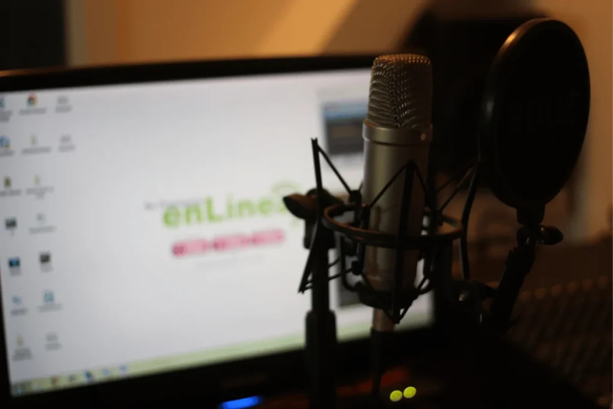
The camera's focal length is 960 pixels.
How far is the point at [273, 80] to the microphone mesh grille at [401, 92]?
36.7 centimeters
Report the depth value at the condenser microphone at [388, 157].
72.0 centimeters
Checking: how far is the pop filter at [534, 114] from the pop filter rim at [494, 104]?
3.8 centimeters
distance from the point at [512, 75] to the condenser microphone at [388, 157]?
10.8 centimeters
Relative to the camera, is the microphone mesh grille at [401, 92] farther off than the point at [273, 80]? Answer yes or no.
No
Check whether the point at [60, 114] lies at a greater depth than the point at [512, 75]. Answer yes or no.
Yes
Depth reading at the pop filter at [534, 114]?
69.9 centimeters
